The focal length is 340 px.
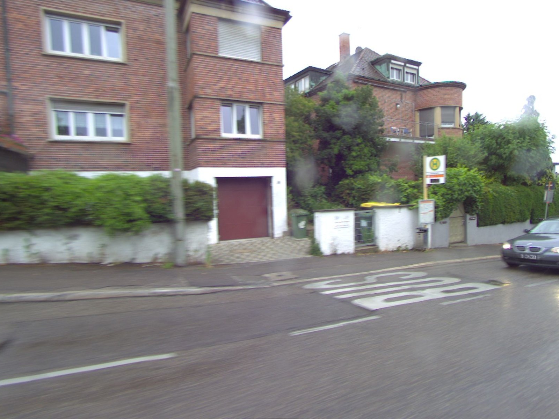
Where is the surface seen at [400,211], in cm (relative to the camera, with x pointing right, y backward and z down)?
(440, -1248, 6)

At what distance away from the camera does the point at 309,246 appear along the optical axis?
38.9 ft

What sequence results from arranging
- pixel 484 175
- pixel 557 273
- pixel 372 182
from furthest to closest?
pixel 484 175, pixel 372 182, pixel 557 273

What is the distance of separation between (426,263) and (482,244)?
6671mm

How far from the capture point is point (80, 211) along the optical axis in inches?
294

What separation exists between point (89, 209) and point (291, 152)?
398 inches

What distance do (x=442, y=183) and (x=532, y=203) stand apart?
7828 mm

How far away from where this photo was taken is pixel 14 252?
7.56m

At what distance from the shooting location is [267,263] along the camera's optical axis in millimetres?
9768

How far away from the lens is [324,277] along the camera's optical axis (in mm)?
8435

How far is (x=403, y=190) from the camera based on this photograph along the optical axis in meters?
13.7

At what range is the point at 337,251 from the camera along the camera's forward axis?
11.0m

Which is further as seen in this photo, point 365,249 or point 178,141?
point 365,249

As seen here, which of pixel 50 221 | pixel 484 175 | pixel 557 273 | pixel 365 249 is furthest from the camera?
pixel 484 175

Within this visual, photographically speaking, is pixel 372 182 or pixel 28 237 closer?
pixel 28 237

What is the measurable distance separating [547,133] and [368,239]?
12.9 metres

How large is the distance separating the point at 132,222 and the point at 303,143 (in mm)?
12030

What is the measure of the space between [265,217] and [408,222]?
5509 millimetres

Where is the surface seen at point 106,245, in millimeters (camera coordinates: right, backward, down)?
(-4100, -8124, 816)

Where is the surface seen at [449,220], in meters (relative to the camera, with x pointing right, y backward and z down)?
(7.09, -14.39, 0.46)

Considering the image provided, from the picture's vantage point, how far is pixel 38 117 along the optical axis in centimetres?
1182

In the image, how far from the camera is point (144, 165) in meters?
13.3

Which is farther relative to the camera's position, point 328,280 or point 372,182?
point 372,182
